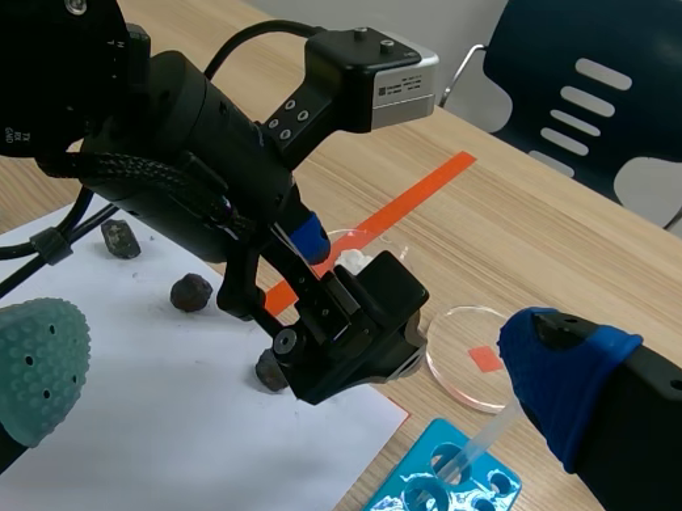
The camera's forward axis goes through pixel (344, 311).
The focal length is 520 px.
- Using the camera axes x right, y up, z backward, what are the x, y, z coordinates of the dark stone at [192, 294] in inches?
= (-4.0, 0.5, -13.5)
